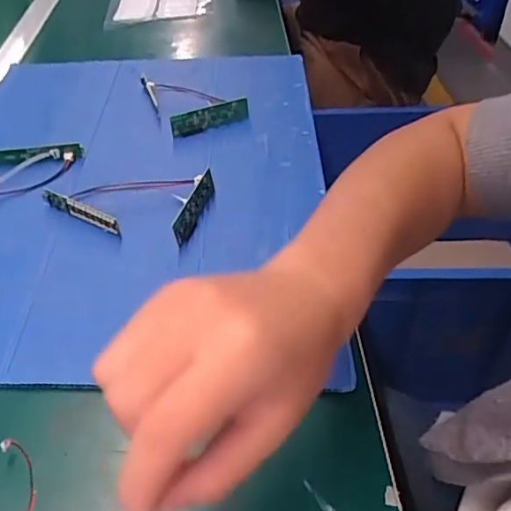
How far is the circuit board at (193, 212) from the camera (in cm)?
45.0
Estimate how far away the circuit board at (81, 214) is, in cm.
45.5
